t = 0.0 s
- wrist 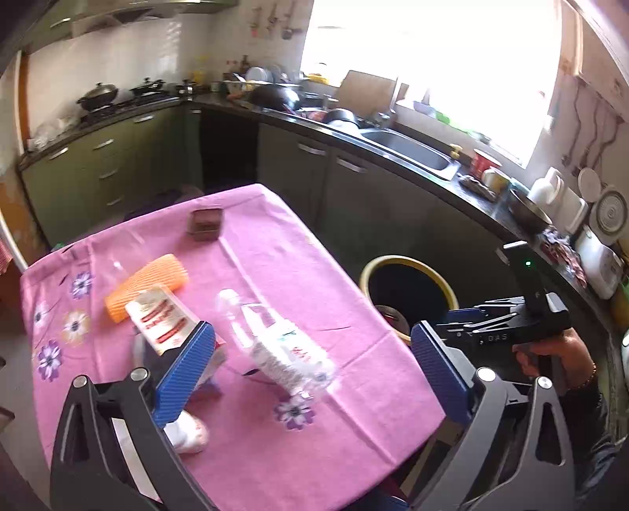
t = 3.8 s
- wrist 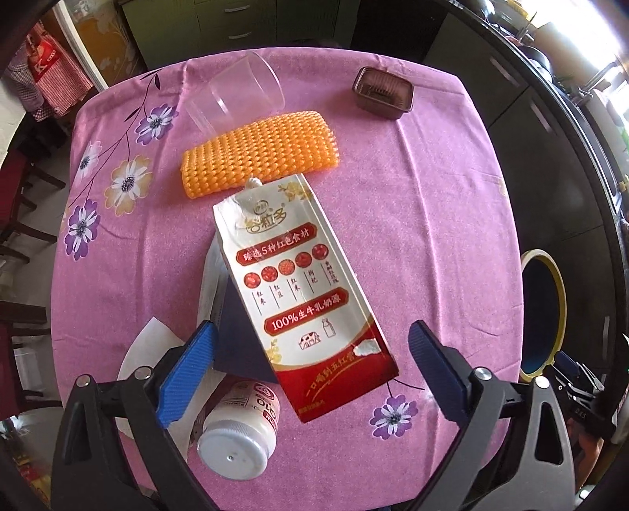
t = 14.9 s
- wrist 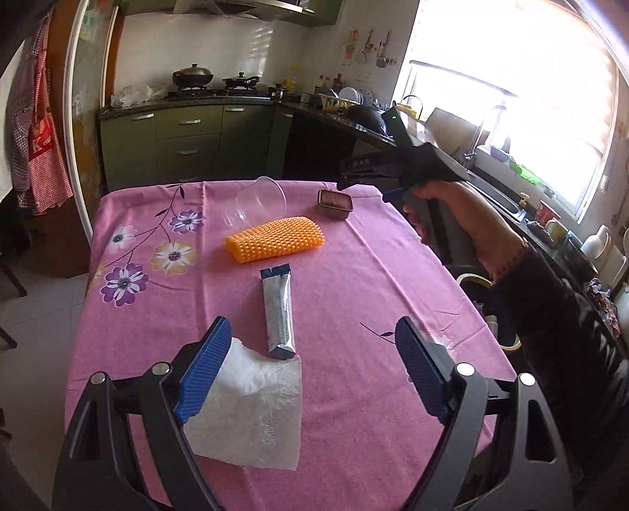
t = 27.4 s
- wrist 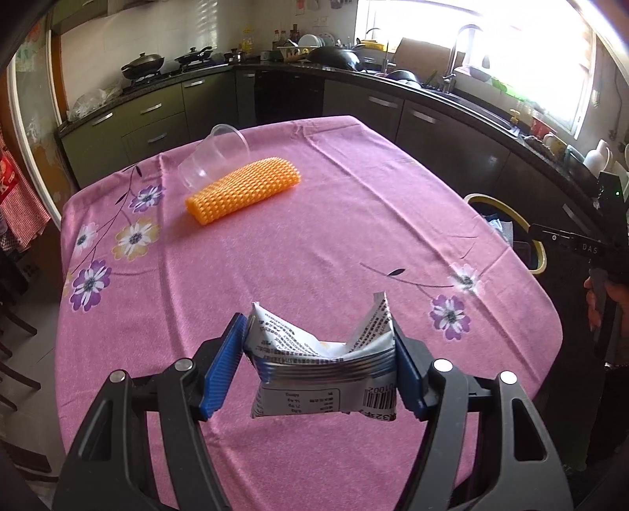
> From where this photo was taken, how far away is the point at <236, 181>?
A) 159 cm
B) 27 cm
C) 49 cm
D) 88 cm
B
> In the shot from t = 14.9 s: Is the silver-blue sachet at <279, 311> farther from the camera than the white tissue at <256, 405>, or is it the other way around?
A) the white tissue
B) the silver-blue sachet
B
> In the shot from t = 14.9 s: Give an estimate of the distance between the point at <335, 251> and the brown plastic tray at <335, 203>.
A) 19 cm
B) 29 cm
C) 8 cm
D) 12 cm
D
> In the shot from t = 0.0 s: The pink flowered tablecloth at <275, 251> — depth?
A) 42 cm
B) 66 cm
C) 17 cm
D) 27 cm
A
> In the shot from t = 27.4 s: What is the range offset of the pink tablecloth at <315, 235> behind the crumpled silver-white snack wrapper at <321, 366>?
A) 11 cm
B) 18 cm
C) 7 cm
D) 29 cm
B
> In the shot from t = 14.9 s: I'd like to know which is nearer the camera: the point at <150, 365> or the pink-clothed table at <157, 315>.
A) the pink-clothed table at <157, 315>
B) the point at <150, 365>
B
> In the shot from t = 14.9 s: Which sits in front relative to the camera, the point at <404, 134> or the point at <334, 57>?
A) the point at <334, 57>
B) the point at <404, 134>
B
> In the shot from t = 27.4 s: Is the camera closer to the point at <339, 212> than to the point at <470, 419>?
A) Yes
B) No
B
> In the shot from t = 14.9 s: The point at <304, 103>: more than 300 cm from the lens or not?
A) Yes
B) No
B
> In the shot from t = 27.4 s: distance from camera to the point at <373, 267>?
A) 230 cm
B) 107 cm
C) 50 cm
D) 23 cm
D
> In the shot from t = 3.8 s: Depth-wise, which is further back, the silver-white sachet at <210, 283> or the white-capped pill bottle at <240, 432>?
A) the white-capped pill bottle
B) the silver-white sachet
B
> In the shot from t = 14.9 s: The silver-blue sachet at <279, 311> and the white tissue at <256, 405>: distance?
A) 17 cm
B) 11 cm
B
